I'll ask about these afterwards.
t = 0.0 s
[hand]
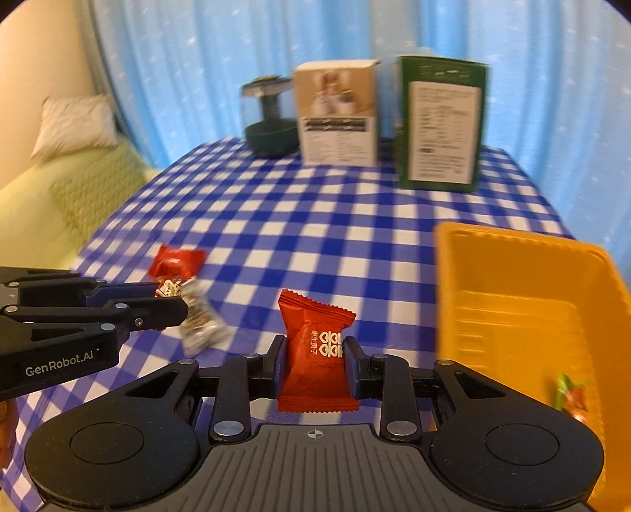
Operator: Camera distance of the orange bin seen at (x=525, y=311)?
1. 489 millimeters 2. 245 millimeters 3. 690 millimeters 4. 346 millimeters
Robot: 2
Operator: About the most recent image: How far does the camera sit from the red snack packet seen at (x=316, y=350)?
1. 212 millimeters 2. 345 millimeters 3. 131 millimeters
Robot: 3
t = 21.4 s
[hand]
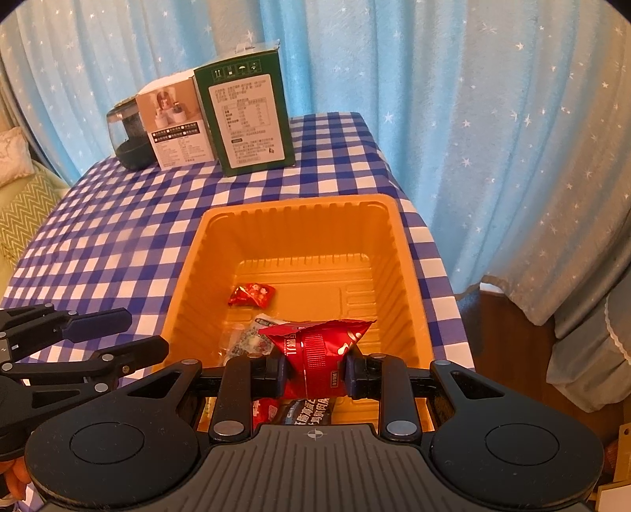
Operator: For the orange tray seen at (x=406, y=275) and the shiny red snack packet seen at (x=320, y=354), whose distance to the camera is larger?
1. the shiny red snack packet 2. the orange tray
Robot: 2
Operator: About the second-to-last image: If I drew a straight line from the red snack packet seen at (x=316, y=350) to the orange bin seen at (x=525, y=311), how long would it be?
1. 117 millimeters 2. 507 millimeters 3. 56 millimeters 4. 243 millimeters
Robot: 4
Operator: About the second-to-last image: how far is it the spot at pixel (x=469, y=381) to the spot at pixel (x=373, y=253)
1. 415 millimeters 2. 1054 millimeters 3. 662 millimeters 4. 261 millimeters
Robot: 4
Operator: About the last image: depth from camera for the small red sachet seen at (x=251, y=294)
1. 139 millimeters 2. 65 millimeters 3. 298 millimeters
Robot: 3
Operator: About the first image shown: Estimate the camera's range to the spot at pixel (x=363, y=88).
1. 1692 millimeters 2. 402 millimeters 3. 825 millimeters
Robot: 2
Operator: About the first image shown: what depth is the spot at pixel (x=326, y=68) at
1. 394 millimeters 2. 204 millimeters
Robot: 1
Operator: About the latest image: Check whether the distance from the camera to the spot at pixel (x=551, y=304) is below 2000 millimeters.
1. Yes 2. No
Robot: 1
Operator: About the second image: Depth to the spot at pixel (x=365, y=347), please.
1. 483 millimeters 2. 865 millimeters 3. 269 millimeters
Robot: 3
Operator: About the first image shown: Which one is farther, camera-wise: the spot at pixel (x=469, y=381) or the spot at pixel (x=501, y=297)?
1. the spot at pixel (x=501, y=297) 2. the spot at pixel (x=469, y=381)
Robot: 1
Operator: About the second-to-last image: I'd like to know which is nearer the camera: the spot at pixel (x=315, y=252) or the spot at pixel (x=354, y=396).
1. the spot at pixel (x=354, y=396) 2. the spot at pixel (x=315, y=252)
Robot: 1
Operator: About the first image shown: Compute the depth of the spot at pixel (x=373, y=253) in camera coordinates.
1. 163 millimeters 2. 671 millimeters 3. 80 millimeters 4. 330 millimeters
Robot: 4
